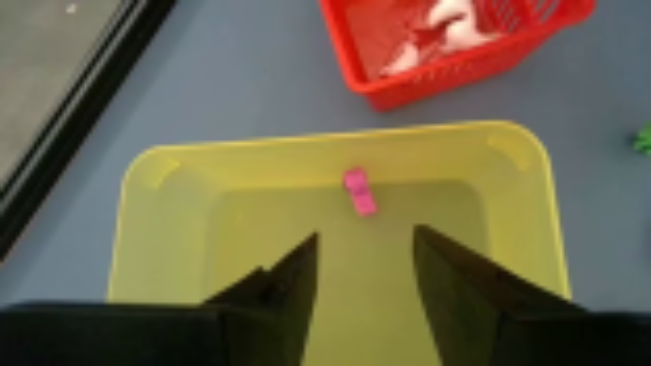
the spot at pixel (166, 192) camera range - 17.9 centimetres
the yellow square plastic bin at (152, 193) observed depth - 17.0 centimetres
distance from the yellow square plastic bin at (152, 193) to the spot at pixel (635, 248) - 25.2 centimetres
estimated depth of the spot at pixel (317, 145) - 15.2 centimetres
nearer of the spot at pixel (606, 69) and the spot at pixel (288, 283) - The spot at pixel (288, 283)
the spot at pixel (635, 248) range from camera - 16.9 centimetres
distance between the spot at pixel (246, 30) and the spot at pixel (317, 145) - 14.6 centimetres
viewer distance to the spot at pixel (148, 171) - 16.6 centimetres
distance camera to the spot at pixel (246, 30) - 24.5 centimetres
